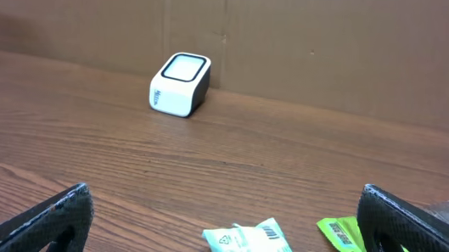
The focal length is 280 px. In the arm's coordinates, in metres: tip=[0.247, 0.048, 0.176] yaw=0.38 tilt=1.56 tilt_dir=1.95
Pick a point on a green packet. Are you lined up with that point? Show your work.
Green packet: at (339, 229)
Where the gripper would land if lowered straight down: below the image
Error right in the image ≈ 0.145 m
Error up in the image ≈ 0.142 m
Image right, in the arm's axes = (cos(yaw), sin(yaw)) = (cos(0.38), sin(0.38)) = (0.929, 0.371)
Image up, in the arm's axes = (-sin(yaw), cos(yaw)) = (-0.371, 0.929)
Move = error right × image right + error up × image up = 0.145 × (0.929, 0.371) + 0.142 × (-0.371, 0.929) = (0.082, 0.186) m
Goal = tip + move = (0.247, 0.048) + (0.082, 0.186) = (0.329, 0.234) m
Length of the move = √(0.082² + 0.186²) = 0.203 m
Lined up (within 0.02 m)? 0.203 ≥ 0.02, so no
